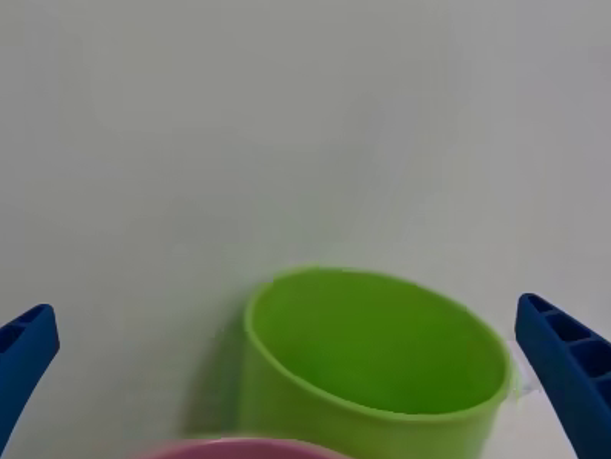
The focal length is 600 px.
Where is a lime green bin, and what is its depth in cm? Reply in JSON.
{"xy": [370, 392], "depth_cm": 44.6}
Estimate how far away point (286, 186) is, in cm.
40.2
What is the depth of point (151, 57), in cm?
32.4
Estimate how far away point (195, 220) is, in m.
0.370
